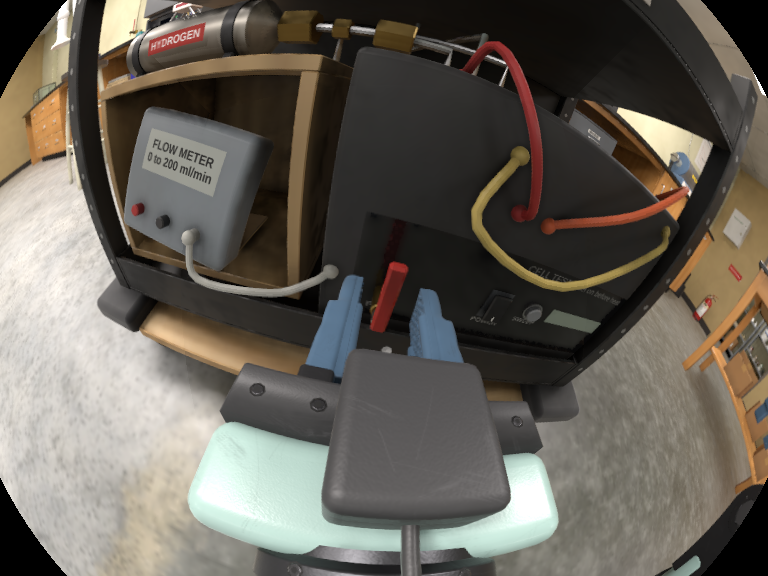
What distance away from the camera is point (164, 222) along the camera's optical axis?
0.171 meters

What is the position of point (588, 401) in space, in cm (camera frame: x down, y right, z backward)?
(31.3, 56.4, -50.6)

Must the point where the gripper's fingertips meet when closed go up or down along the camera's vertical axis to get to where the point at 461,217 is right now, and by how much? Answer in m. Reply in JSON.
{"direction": "up", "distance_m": 0.060}

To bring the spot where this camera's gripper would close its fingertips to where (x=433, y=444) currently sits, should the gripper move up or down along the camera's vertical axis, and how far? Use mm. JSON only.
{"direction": "down", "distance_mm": 18}

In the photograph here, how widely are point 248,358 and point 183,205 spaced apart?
200 mm

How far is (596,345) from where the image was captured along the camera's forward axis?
0.257 meters

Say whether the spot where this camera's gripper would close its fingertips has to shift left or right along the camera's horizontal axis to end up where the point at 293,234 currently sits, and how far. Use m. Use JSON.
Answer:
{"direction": "left", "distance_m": 0.077}

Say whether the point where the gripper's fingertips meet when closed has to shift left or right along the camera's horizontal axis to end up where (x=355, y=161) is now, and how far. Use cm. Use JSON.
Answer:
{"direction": "left", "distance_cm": 2.1}

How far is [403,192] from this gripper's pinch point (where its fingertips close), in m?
0.077

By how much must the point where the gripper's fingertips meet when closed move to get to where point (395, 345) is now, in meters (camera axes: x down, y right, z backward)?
(0.052, 0.010, -0.110)

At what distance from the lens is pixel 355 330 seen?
0.109 metres

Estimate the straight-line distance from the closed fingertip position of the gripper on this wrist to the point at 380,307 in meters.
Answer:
0.033

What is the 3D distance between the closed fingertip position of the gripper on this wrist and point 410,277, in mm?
70

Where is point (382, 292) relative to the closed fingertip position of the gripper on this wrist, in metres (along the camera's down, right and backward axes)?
(-0.005, -0.003, -0.023)

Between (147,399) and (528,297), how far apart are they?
597 mm

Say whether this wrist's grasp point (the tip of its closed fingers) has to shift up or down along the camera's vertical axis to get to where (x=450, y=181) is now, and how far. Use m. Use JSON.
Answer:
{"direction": "up", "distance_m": 0.081}

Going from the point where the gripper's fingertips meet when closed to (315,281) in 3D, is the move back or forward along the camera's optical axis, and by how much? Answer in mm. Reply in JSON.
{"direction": "forward", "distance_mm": 63}

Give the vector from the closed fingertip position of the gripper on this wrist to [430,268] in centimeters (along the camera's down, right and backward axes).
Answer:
(-2.5, 3.7, -5.6)

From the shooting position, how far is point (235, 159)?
0.166 meters

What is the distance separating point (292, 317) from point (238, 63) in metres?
0.233
